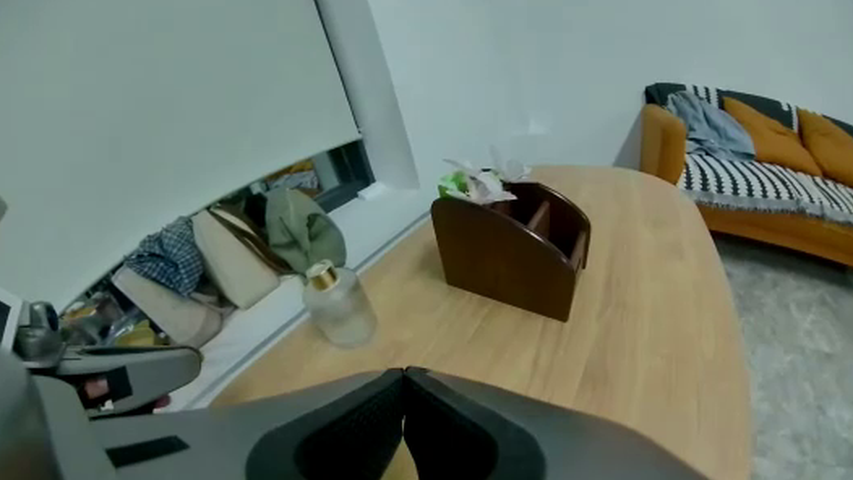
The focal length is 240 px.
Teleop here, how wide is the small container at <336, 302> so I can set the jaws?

About 6.5 centimeters

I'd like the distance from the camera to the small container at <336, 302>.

About 25.3 centimeters

